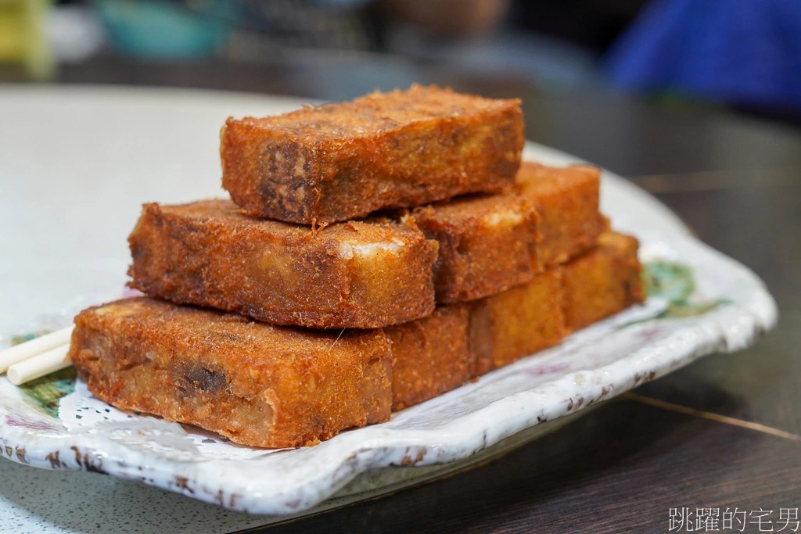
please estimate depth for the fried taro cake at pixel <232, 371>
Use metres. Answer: The camera is 0.26 m from the fried taro cake at pixel <232, 371>.
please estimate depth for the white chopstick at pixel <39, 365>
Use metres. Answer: The camera is 0.29 m from the white chopstick at pixel <39, 365>.
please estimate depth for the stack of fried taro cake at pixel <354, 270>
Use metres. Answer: The camera is 0.27 m from the stack of fried taro cake at pixel <354, 270>.
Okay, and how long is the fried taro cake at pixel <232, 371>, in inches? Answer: close to 3 in
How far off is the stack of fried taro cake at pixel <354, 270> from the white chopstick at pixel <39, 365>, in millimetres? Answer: Roughly 76 mm in a straight line.
